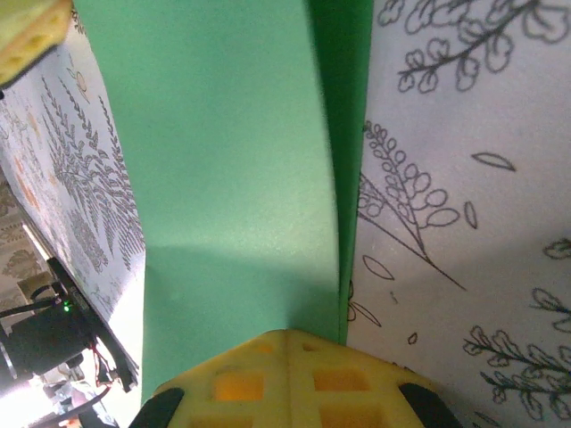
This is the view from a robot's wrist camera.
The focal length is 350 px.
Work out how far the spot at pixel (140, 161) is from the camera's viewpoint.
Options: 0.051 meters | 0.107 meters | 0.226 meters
0.107 meters

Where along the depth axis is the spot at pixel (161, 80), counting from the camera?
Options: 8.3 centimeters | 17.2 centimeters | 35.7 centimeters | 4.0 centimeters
8.3 centimeters

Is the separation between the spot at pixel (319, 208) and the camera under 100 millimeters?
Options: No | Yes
Yes

